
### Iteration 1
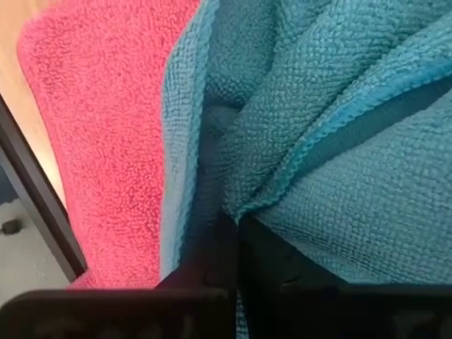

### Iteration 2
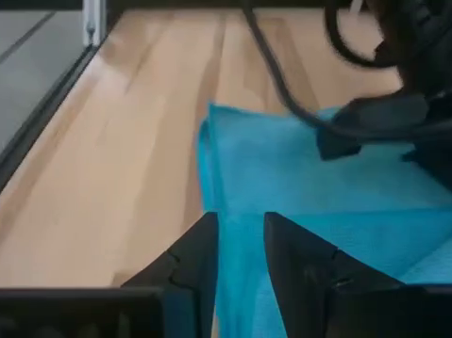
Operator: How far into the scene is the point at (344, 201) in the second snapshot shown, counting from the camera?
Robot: 19.4 cm or so.
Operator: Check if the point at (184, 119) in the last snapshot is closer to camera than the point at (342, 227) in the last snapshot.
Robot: no
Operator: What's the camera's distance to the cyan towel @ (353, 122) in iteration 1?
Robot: Maybe 9.5 cm.
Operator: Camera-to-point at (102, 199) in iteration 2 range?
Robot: 19.9 cm.
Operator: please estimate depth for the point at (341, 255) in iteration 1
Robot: The depth is 9.6 cm.
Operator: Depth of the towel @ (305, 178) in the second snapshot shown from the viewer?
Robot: It's 20.6 cm away.
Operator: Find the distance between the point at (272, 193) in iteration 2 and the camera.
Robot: 19.8 cm or so.
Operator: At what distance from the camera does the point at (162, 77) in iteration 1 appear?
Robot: Approximately 11.4 cm.
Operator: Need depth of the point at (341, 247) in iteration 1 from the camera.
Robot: It's about 9.6 cm away.
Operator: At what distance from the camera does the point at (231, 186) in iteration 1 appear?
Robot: Close to 10.3 cm.
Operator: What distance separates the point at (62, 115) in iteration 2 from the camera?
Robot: Approximately 25.9 cm.
